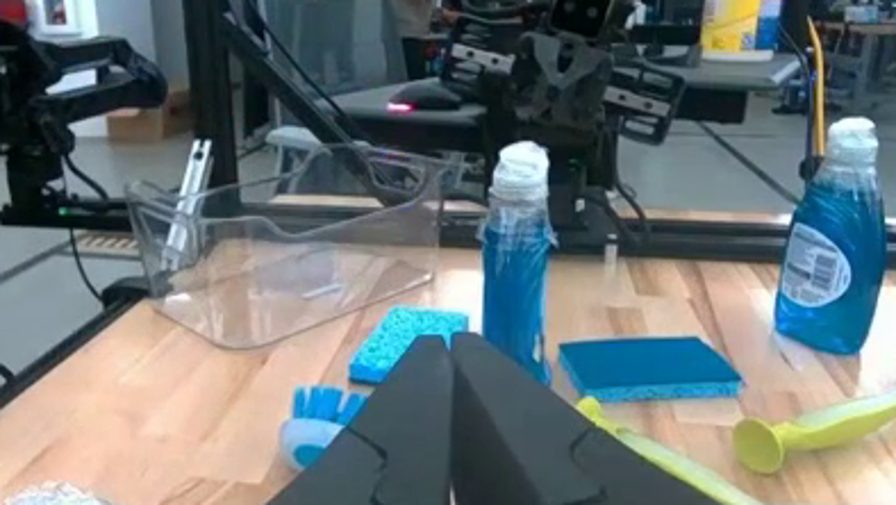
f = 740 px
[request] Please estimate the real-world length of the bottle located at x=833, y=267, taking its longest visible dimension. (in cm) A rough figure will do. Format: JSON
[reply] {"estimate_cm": 17}
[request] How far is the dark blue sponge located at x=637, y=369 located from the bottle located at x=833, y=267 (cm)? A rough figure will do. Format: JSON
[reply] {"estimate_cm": 17}
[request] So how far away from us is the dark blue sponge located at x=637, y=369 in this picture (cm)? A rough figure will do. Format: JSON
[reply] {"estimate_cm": 49}
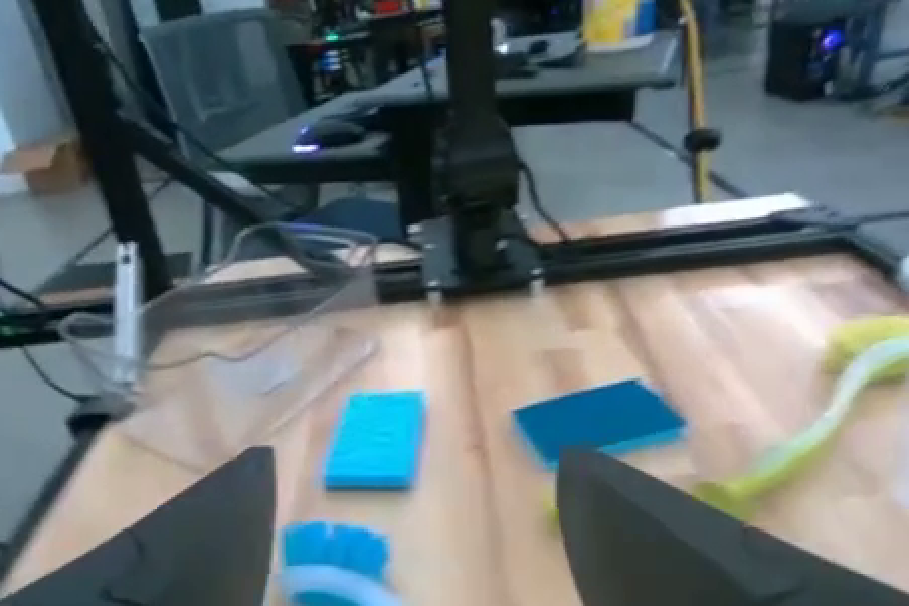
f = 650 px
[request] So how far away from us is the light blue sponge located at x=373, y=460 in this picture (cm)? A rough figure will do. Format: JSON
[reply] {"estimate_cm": 47}
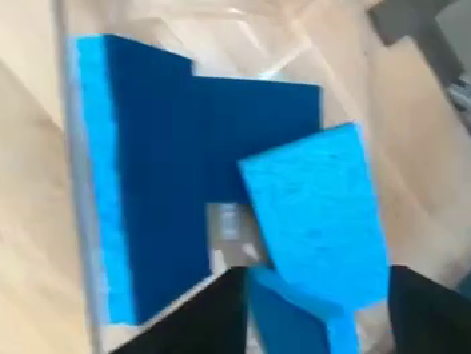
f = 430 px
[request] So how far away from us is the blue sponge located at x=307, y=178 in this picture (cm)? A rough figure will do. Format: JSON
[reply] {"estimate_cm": 21}
